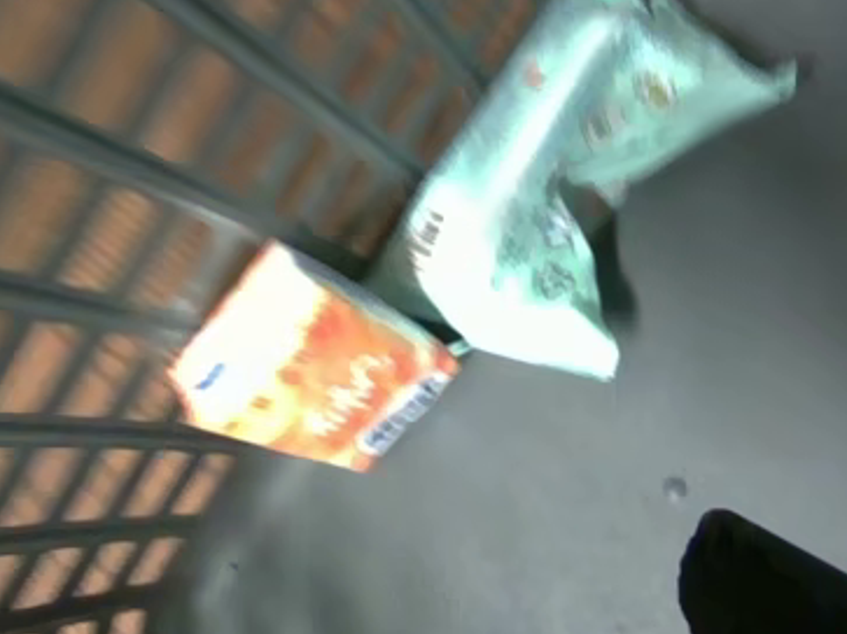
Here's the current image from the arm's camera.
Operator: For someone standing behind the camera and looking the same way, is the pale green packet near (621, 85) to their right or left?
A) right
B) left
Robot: A) right
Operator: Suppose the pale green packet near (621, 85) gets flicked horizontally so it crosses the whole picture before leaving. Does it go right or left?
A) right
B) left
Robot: B) left
